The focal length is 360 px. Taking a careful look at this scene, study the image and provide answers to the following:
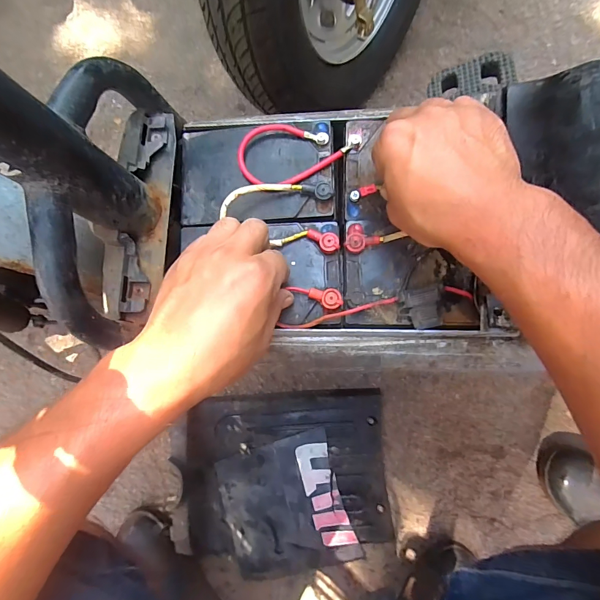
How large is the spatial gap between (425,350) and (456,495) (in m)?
0.38

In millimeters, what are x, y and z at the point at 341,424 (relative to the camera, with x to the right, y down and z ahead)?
(65, 194, 564)

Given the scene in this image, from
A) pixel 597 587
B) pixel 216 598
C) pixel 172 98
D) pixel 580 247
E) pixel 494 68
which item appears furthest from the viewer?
pixel 172 98

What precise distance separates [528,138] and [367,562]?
588mm

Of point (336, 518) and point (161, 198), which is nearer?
point (161, 198)

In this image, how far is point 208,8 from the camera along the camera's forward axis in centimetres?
38.9

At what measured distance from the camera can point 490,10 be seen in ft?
2.26

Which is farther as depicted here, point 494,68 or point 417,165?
point 494,68

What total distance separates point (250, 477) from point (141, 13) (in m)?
0.90

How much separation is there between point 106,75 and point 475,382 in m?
0.60

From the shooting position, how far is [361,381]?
0.59 metres

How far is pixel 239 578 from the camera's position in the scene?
555 millimetres

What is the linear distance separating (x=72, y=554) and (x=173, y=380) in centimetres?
17.4

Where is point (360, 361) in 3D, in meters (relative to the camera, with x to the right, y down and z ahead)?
(0.054, 0.055, 0.326)

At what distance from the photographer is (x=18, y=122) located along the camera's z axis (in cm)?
19.9

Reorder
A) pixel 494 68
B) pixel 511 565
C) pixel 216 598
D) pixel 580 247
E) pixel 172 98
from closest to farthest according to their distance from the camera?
pixel 580 247, pixel 511 565, pixel 494 68, pixel 216 598, pixel 172 98

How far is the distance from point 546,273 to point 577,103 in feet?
0.57

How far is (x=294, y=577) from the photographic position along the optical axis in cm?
54.6

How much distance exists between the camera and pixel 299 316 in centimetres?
32.2

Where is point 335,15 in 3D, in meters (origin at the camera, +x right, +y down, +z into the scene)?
(0.052, -0.419, 0.535)

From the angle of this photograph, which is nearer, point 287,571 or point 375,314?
point 375,314

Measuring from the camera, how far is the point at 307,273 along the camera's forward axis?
1.078ft

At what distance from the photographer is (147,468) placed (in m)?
0.59
